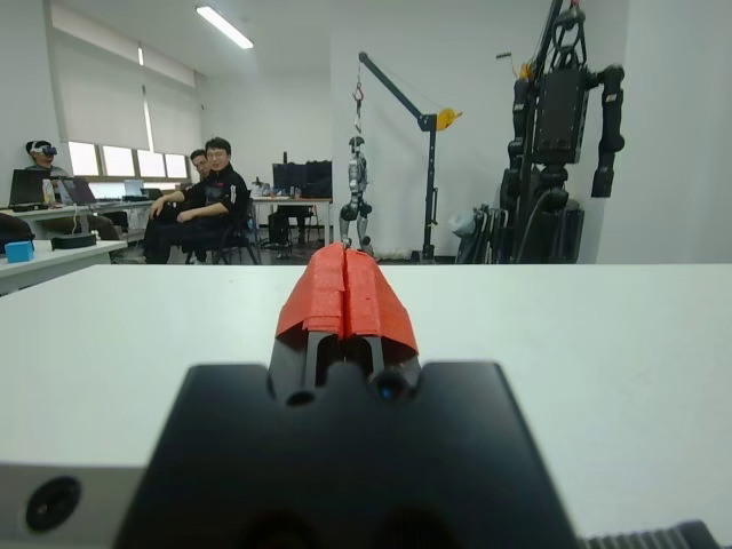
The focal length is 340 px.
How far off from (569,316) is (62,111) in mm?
4055

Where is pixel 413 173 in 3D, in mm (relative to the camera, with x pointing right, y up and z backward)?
(580, 963, -2879)

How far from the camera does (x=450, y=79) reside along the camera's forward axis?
2.660m

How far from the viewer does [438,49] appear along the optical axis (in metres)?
2.626

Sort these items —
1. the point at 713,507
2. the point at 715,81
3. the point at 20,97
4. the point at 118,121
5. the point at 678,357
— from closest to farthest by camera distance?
the point at 713,507, the point at 678,357, the point at 715,81, the point at 20,97, the point at 118,121

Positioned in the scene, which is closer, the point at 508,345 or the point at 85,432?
the point at 85,432

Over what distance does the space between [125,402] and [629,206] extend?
7.601ft

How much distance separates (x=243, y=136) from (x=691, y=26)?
13.086 feet

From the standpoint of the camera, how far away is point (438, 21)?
2.579m

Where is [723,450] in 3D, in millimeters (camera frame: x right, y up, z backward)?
(244, -104, -208)

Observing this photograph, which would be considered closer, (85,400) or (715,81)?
(85,400)

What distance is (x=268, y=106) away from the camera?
160.00 inches

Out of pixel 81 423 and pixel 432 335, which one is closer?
pixel 81 423

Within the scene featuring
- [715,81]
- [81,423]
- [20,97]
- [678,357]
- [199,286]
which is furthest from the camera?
[20,97]

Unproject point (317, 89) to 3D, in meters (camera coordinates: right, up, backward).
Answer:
(-0.305, 2.257, -3.904)

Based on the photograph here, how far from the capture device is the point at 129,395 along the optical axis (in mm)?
252

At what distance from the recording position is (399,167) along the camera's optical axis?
289.0 cm

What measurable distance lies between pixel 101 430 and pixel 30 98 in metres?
3.659

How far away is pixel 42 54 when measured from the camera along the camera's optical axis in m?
2.648

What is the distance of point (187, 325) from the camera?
391 mm

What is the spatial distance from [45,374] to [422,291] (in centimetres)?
44.5

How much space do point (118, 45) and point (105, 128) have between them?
0.881m

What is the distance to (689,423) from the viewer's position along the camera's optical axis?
0.237 m
